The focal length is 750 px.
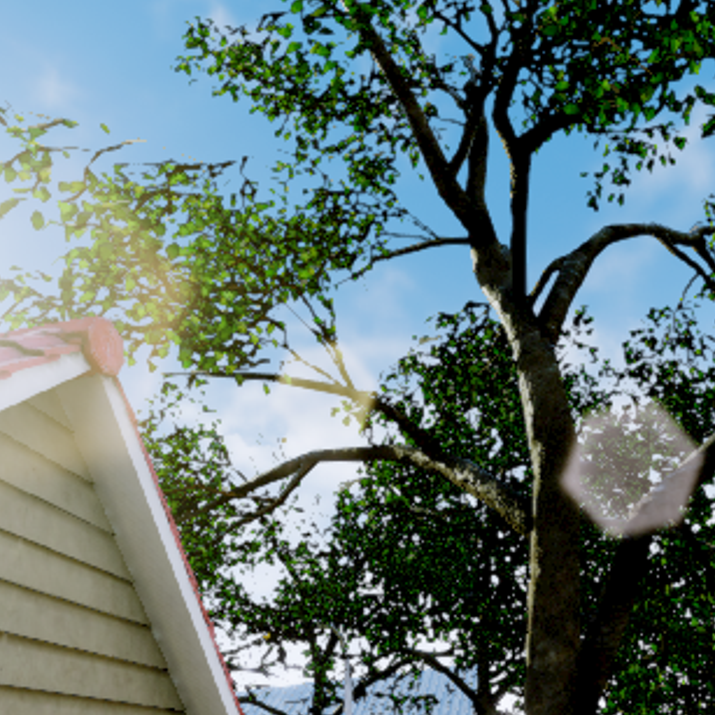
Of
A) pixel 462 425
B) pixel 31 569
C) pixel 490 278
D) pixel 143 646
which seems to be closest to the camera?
pixel 31 569

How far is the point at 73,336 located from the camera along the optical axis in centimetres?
458

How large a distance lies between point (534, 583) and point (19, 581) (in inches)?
125

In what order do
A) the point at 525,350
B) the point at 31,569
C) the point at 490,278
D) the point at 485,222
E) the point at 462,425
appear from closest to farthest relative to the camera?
the point at 31,569
the point at 525,350
the point at 490,278
the point at 485,222
the point at 462,425

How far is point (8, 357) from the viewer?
4107mm

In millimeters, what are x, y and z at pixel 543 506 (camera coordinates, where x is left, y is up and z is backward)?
(-1393, -1110, -5260)

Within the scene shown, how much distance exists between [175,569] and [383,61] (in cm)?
550

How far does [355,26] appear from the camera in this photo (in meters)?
5.47

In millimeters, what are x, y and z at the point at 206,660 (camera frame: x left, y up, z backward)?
(1015, -2124, -5183)

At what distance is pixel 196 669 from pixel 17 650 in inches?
60.5

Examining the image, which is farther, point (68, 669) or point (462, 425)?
point (462, 425)

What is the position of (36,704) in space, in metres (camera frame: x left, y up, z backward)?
(1.65, -1.85, -4.03)

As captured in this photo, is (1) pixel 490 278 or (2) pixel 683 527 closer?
(2) pixel 683 527

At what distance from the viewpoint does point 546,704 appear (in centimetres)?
458

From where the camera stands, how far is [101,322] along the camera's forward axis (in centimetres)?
469

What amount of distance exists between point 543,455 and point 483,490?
888 mm

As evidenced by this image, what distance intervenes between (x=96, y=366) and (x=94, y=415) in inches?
13.7

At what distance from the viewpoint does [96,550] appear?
4.78 meters

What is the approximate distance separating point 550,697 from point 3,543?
336 cm

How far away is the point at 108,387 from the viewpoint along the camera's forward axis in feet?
15.5

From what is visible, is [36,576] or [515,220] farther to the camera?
[515,220]

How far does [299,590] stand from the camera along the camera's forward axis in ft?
56.9

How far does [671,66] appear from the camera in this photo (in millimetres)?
5192
